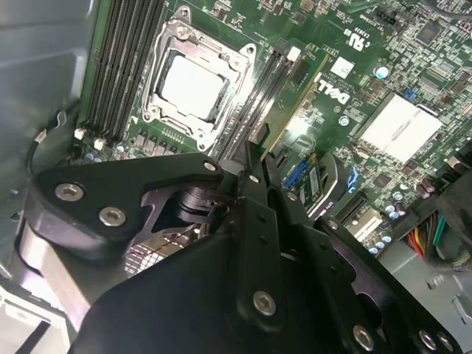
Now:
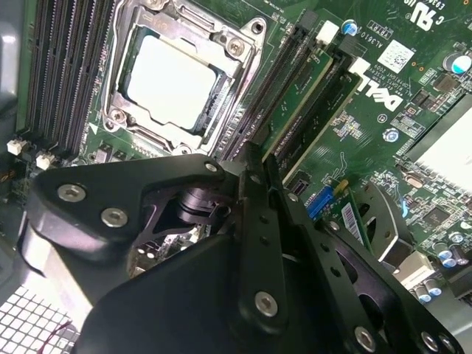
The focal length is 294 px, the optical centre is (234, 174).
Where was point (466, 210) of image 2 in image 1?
[402, 175]
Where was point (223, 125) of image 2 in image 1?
[228, 115]
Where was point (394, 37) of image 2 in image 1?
[340, 55]
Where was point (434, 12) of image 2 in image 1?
[363, 39]
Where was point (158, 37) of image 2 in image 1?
[184, 57]
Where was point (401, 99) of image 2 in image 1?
[348, 96]
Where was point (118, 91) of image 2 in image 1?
[155, 92]
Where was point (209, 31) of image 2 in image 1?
[218, 52]
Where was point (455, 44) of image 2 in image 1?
[379, 59]
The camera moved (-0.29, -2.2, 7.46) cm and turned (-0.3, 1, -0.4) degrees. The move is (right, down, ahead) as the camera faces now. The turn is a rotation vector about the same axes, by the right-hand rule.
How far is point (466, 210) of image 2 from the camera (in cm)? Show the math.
In image 1: (402, 175)
Lens distortion: small
Corrected for the turn = (402, 175) rotated by (0.3, -1, 0.4) degrees = (395, 175)
Parallax in x = 395 - 466 = -71 px
Pixels from centre = 395 - 234 = 161 px
Depth = (focal length * move right - pixels from centre * move ahead) / parallax = (294 * (-0.29) - 161 * 7.46) / (-71) = (-85.26 - 1201.06) / (-71) = -1286.32 / (-71) = 18.1 cm
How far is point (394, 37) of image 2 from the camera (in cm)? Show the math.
In image 1: (340, 55)
Lens distortion: small
Corrected for the turn = (340, 55) rotated by (0.3, -1, 0.4) degrees = (335, 55)
Parallax in x = 335 - 394 = -59 px
Pixels from centre = 335 - 234 = 101 px
Depth = (focal length * move right - pixels from centre * move ahead) / parallax = (294 * (-0.29) - 101 * 7.46) / (-59) = (-85.26 - 753.46) / (-59) = -838.72 / (-59) = 14.2 cm
